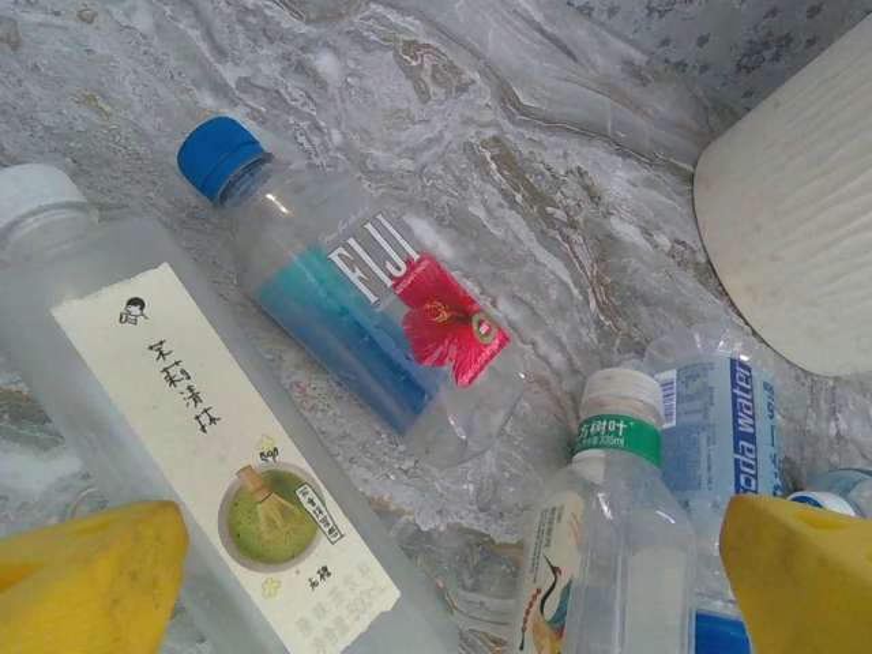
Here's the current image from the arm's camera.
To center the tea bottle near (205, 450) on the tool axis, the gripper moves 7 centimeters to the left and 2 centimeters down.
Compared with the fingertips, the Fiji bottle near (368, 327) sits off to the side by 3 centimeters to the left.
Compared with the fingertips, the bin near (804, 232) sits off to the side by 22 centimeters to the right.
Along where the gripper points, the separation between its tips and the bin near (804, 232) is 26 centimeters.
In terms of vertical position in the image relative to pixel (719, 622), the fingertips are further up.
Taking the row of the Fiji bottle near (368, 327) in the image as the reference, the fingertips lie below it.
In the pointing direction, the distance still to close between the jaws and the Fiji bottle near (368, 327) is 11 centimeters.
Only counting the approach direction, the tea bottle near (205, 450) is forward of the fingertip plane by 5 centimeters.
